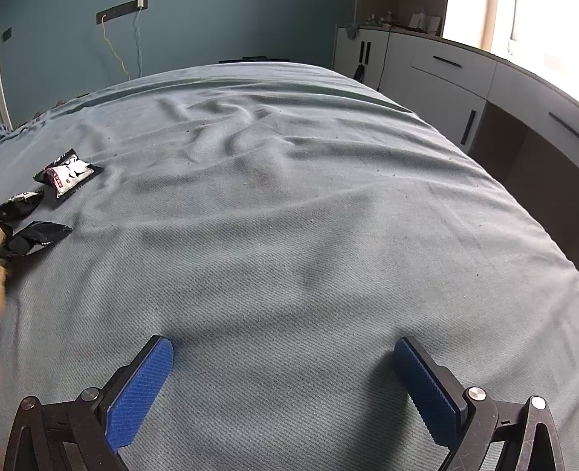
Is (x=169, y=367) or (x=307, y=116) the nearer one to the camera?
(x=169, y=367)

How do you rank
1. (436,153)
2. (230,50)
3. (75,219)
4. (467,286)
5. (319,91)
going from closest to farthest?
1. (467,286)
2. (75,219)
3. (436,153)
4. (319,91)
5. (230,50)

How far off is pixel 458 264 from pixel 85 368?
0.218m

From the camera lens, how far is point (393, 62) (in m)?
0.993

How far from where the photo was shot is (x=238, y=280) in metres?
0.126

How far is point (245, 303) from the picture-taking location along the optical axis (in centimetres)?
11.7

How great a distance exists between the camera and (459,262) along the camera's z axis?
5.67 inches

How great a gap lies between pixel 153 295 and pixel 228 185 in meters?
0.096

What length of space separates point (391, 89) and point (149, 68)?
4.632ft

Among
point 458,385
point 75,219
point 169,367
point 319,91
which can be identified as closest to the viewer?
point 458,385

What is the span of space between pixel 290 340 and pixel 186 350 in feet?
0.150

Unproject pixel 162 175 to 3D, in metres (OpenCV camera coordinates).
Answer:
(-0.102, -0.051, 0.192)

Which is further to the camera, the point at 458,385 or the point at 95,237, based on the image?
the point at 95,237

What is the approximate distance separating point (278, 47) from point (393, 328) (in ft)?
5.887

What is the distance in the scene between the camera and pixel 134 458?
2.41 inches

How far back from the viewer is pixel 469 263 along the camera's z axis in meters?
0.144

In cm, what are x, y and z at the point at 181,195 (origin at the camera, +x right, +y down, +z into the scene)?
(-7.5, -2.9, 17.3)

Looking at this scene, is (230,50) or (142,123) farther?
(230,50)

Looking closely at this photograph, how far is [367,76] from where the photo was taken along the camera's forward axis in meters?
1.212

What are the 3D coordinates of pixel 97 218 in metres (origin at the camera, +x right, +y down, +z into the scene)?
(-0.139, -0.016, 0.154)

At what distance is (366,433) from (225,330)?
74 mm

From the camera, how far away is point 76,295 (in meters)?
0.110

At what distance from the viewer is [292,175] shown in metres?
0.196
